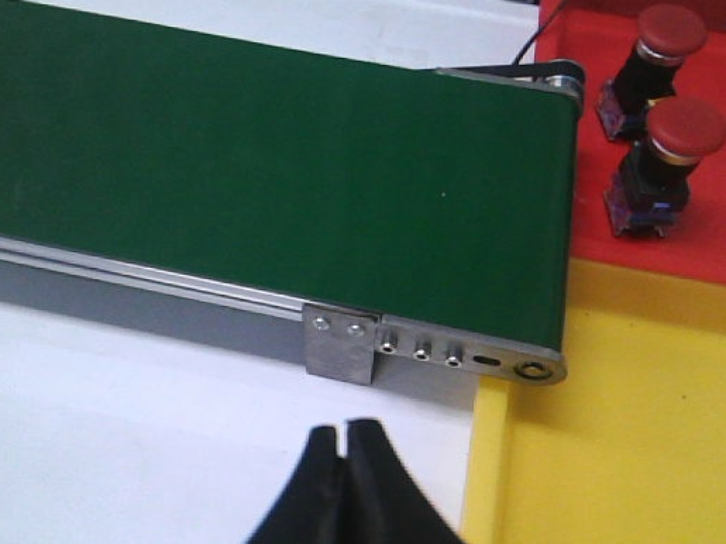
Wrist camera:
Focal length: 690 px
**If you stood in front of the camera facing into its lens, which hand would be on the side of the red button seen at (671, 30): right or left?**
left

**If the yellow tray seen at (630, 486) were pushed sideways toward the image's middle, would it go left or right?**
left

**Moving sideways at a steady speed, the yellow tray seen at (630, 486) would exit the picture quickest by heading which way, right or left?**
right

